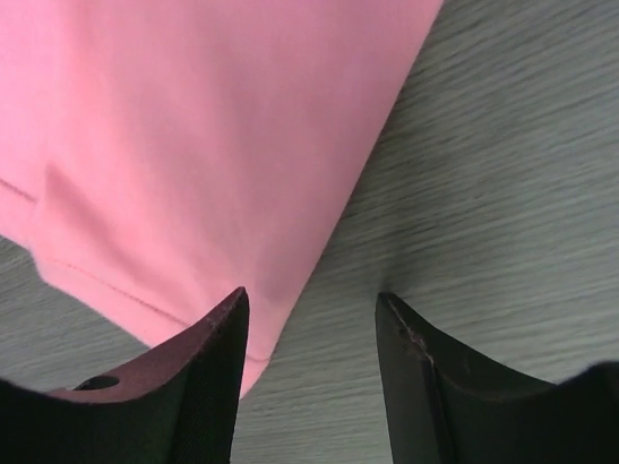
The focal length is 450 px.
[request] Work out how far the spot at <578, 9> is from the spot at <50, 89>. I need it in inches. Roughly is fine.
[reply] Around 6 in
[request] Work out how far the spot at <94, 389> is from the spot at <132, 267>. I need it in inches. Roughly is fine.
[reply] Around 5 in
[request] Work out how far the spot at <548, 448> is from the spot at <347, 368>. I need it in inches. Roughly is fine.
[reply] Around 5 in
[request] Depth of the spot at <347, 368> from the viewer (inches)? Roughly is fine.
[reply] Around 7 in
